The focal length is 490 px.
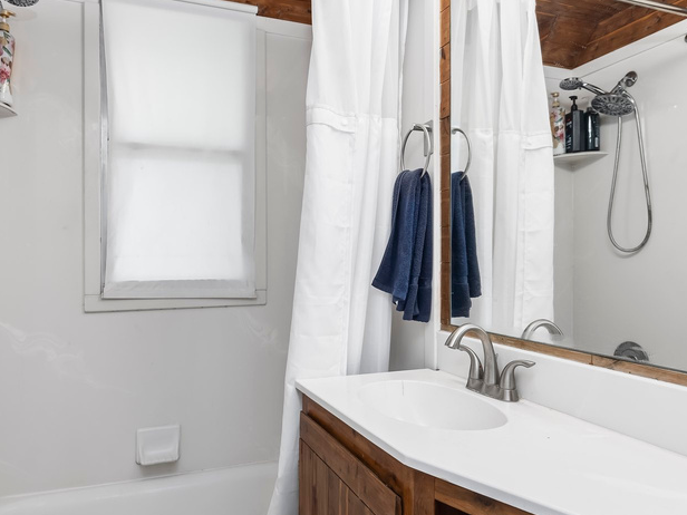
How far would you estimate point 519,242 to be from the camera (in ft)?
4.31

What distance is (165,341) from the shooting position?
1.89 metres

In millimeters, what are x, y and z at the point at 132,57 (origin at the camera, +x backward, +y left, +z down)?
(-1806, 807, -756)

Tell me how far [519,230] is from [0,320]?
1739mm

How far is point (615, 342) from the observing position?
1047mm

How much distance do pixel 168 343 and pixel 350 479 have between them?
1.13 meters

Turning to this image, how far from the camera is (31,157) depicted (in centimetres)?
169

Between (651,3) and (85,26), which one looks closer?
(651,3)

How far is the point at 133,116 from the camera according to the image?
1.81m

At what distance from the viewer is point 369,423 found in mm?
1007

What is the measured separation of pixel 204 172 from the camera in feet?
6.30

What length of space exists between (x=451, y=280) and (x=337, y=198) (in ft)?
1.38

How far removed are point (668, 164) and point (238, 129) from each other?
1.48 meters

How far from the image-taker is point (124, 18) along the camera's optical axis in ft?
5.88

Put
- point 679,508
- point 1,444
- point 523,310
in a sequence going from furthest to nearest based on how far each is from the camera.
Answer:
point 1,444 → point 523,310 → point 679,508

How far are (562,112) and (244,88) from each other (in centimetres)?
126

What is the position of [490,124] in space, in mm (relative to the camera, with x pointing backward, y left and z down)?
(-1383, -388, -361)

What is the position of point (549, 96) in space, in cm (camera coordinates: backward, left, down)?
(-121, -47, -38)

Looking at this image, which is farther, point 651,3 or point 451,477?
point 651,3

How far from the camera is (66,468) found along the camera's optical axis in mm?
1735

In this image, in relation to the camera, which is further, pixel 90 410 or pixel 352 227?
pixel 90 410

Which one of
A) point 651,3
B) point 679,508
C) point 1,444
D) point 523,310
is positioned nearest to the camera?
point 679,508

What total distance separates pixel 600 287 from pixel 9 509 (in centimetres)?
192
